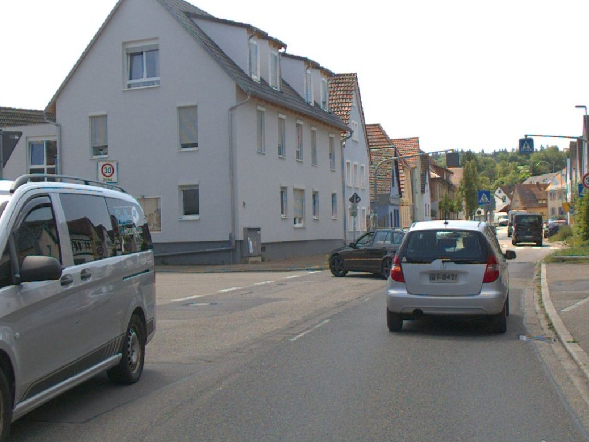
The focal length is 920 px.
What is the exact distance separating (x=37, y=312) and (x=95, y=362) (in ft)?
4.15

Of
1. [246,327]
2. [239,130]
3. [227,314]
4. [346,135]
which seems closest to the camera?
[246,327]

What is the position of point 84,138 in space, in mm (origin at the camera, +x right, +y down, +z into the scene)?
(-8913, -3320, 39081)

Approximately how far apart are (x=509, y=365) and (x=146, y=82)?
29.9 m

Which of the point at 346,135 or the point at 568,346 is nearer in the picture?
the point at 568,346

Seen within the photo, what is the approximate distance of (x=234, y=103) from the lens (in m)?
35.9

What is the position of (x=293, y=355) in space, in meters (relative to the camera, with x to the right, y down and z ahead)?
(-0.01, 1.55, 11.12)

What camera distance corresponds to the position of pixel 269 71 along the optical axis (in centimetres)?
4057

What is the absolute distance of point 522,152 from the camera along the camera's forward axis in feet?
172

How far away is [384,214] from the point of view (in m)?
65.6

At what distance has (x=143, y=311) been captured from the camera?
917 centimetres

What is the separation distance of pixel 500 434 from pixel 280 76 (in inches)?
1412

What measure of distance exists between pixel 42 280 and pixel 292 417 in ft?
7.44

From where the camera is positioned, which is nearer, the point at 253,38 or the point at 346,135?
the point at 253,38

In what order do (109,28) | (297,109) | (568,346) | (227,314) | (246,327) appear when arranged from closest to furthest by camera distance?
(568,346) < (246,327) < (227,314) < (109,28) < (297,109)

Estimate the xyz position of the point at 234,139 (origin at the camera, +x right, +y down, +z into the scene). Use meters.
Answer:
(-2.34, -3.04, 35.96)

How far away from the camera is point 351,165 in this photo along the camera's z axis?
178 ft

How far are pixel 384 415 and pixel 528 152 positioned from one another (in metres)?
47.0

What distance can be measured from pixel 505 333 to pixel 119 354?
679 centimetres

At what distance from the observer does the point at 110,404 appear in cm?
807

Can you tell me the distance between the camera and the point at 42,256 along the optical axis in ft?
22.6

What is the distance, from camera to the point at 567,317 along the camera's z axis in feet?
49.8

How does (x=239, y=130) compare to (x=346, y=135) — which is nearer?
(x=239, y=130)
